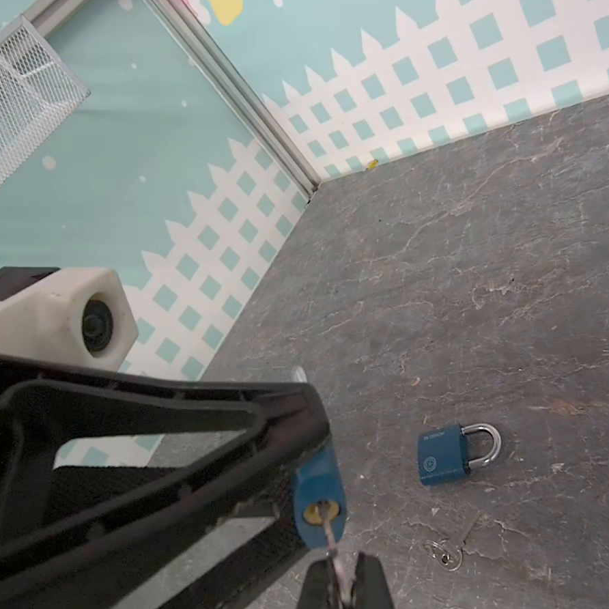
Query: To get the padlock to the horizontal middle of the wrist-camera image, which way does it need to be moved sideways?
Result: left
Query: Which way does the small metal key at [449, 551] have to go in the picture to reach the padlock? Up or down?
Result: up
